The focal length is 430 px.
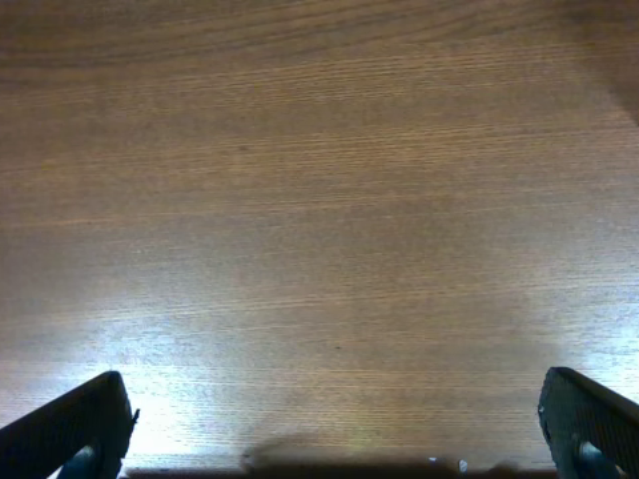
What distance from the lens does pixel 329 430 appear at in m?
0.34

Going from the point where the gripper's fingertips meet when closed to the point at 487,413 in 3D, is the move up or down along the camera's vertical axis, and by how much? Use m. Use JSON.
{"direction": "down", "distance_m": 0.095}

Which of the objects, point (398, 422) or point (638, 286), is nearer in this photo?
point (638, 286)

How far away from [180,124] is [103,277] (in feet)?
0.44

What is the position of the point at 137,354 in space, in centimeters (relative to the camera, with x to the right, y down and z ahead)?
(-14.4, 9.1, 34.9)

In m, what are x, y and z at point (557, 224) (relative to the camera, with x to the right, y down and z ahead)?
(0.159, -0.010, 0.280)

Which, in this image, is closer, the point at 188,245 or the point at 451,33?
the point at 451,33

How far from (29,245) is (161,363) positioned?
0.450ft

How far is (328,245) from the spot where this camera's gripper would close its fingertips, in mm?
215

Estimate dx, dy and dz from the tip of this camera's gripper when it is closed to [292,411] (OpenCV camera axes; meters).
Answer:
(-0.025, 0.101, 0.243)

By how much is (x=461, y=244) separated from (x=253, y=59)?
0.616ft

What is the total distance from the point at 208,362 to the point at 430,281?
0.597 ft

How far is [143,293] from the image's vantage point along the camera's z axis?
0.34 m

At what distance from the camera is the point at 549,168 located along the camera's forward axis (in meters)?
0.27

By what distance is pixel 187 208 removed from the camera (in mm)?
319

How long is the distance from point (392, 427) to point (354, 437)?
0.099ft

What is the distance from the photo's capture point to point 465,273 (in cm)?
29.7

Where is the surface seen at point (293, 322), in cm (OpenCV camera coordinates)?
(-1.9, 6.2, 32.4)

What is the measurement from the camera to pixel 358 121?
288mm

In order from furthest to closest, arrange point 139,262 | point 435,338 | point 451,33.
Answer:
point 139,262
point 435,338
point 451,33

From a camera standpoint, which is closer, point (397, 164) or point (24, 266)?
point (397, 164)

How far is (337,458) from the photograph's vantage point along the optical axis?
34.0 centimetres

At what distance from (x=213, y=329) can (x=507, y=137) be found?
9.89 inches

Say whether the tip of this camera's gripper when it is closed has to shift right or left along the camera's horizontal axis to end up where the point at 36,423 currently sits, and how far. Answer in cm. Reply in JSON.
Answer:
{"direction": "left", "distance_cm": 4.9}

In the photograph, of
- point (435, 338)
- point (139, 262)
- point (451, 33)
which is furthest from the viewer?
point (139, 262)

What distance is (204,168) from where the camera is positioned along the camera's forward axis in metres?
0.31

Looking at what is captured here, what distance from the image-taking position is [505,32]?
0.864 ft
